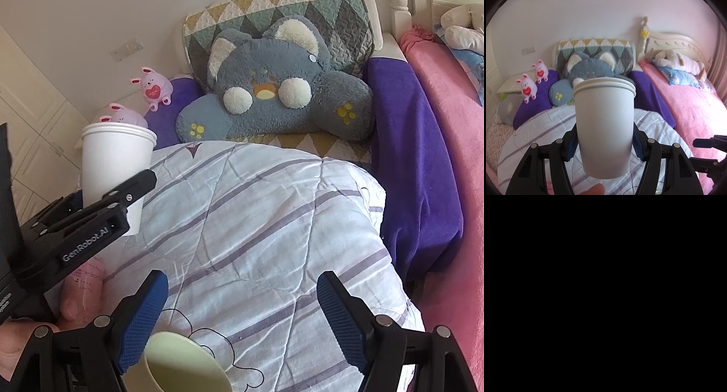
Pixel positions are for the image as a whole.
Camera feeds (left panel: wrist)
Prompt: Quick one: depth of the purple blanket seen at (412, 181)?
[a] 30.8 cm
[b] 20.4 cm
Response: [a] 30.8 cm

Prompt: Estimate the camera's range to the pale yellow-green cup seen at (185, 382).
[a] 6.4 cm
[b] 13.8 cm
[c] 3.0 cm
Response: [b] 13.8 cm

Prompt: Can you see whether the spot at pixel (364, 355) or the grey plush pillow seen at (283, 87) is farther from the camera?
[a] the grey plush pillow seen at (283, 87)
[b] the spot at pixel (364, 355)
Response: [a] the grey plush pillow seen at (283, 87)

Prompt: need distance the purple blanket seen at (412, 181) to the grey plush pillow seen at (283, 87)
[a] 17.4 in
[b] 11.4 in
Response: [a] 17.4 in

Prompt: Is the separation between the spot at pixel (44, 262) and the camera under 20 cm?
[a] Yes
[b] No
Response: [a] Yes

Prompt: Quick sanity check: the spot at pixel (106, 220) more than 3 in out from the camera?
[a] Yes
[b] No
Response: [a] Yes

